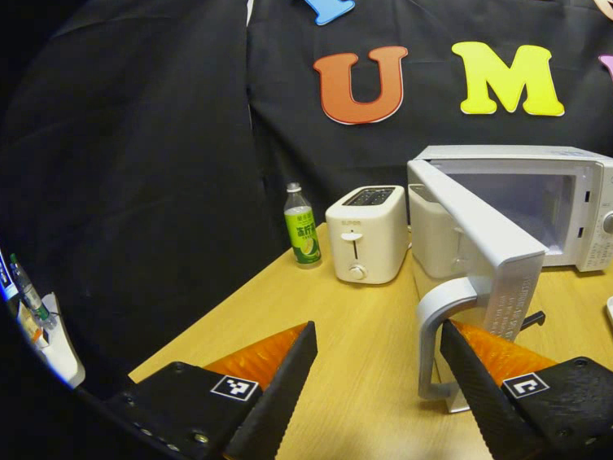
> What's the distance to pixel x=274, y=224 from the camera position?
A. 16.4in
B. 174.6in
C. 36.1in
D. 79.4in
C. 36.1in
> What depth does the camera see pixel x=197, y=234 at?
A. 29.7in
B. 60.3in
A. 29.7in
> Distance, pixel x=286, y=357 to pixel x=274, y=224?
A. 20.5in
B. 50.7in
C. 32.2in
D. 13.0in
C. 32.2in
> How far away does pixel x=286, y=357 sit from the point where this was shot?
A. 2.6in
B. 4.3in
B. 4.3in
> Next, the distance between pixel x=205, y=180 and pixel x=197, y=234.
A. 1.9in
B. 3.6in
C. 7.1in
C. 7.1in
